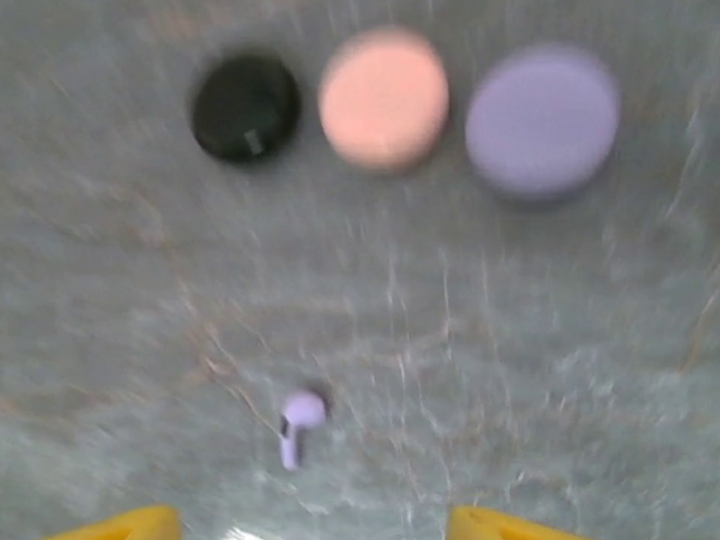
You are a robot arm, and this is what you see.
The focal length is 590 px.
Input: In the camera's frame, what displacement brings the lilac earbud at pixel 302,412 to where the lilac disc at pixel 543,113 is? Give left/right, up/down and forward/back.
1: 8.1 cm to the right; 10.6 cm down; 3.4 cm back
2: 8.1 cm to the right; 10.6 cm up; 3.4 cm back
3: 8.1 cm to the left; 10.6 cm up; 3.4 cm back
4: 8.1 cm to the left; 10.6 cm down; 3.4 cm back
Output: 2: 8.1 cm to the right; 10.6 cm up; 3.4 cm back
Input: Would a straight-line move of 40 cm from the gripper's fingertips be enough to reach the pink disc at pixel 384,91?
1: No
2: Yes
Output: 2: Yes
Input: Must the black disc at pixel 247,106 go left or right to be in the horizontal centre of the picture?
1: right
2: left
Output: 1: right
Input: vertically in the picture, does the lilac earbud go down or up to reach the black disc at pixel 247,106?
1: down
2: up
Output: 2: up
